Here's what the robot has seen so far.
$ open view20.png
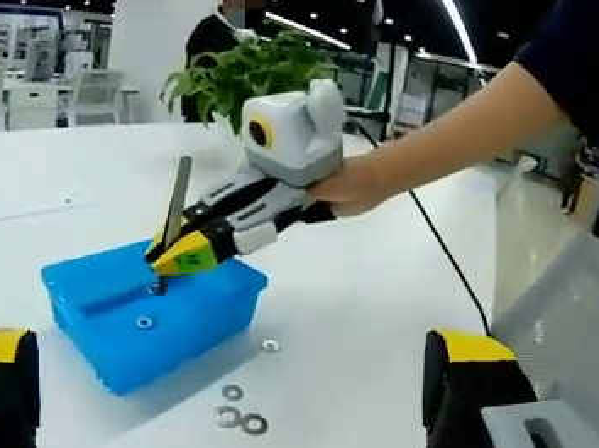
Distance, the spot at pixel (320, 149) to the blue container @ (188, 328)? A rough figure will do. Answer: 17 centimeters
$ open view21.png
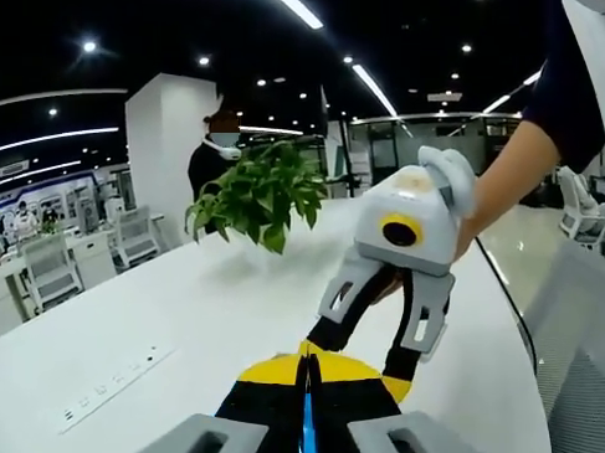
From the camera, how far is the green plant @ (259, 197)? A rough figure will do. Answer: 60 centimeters
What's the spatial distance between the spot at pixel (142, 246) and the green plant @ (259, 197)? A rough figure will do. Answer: 241 centimeters
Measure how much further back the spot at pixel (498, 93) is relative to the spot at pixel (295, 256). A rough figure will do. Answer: 320 centimeters
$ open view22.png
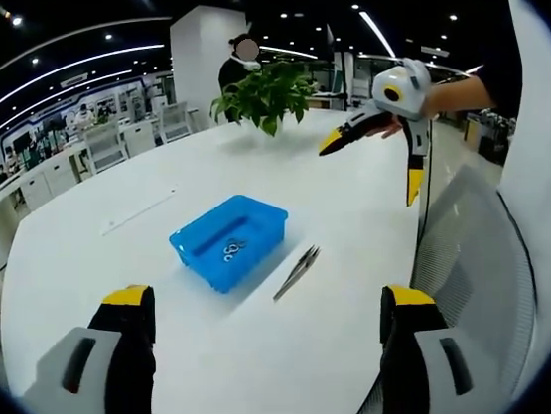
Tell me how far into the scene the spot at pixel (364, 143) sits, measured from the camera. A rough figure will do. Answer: 83 centimeters
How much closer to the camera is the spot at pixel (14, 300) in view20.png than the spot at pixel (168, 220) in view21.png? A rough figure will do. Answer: 268 centimeters
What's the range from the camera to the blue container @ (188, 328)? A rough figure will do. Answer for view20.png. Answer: 25 centimeters
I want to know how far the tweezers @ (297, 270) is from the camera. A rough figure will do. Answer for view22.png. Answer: 30 centimeters
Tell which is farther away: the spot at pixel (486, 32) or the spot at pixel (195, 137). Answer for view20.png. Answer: The spot at pixel (486, 32)
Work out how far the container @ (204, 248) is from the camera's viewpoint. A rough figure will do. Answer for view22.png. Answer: 34 centimeters
